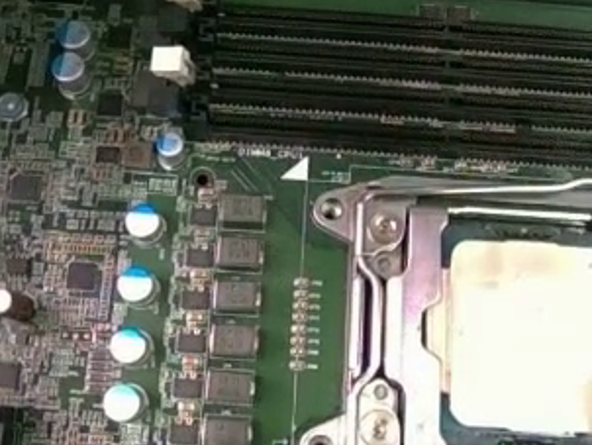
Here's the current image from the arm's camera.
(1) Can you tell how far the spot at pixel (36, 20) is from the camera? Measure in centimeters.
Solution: Roughly 20.4 cm.
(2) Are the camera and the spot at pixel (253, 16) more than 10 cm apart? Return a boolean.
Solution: True
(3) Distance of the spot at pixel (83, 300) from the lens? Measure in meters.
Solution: 0.186 m or so.
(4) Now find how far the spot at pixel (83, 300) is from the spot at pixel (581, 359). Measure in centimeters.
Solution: Just about 11.7 cm.
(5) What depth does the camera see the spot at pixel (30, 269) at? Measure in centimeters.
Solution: 18.7 cm or so.
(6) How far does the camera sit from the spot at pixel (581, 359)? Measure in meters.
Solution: 0.179 m.
